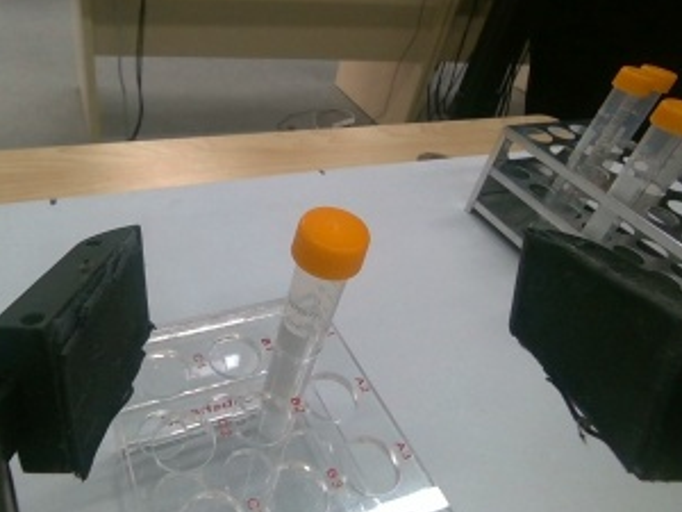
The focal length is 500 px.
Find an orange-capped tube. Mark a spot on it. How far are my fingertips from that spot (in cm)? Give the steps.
Where the fingertips would meet: at (322, 256), depth ≈ 11.2 cm
Orange-capped tube: at (330, 242), depth ≈ 13.5 cm
Ahead = object depth - fingertip depth = 13.5 - 11.2 = 2.3 cm
Right of the fingertips ≈ 0.4 cm
Down from the fingertips ≈ -0.3 cm
Distance = sqrt(ahead^2 + right^2 + down^2) = sqrt(2.3^2 + 0.4^2 + (-0.3)^2) = 2.4 cm
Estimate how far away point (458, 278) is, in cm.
32.3
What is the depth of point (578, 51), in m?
1.232
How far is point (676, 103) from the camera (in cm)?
25.7
